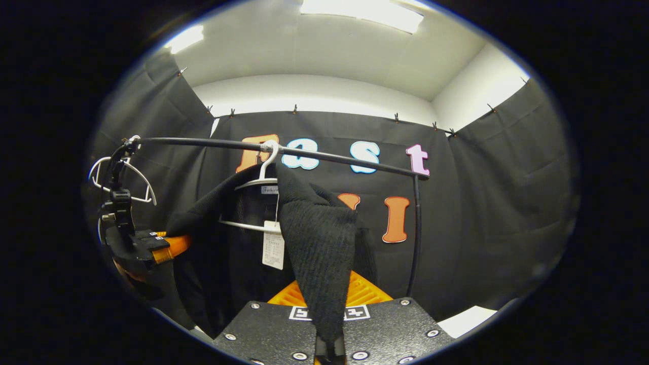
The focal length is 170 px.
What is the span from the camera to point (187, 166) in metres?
0.812

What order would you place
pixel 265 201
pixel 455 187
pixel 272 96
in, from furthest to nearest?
pixel 272 96 → pixel 455 187 → pixel 265 201

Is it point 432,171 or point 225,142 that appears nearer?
point 225,142

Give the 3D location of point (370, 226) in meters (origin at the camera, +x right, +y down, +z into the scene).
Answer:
(0.264, 0.268, 0.906)

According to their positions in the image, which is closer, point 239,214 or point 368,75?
point 239,214

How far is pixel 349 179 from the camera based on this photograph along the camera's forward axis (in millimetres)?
985

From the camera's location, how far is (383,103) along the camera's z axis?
1.758 meters

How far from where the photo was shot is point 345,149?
1.029 meters

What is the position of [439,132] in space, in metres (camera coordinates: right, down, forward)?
(0.979, -0.529, 1.081)

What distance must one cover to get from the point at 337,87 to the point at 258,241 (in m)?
2.213

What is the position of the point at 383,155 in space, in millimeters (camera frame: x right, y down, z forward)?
(383, -235, 1016)

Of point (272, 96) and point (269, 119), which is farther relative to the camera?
point (272, 96)

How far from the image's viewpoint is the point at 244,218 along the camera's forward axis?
0.979 ft

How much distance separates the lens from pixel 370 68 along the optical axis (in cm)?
162.6

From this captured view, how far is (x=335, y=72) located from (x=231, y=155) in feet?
6.396

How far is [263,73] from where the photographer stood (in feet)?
5.431

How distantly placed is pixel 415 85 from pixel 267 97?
85.04 inches

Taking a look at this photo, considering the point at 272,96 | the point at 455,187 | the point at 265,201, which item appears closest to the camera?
the point at 265,201

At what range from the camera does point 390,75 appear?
168.3 centimetres

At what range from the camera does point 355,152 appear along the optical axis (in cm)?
101.8

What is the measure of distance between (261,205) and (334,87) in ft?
7.033

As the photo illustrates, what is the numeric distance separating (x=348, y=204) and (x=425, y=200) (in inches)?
20.85

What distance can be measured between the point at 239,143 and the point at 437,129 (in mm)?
1474
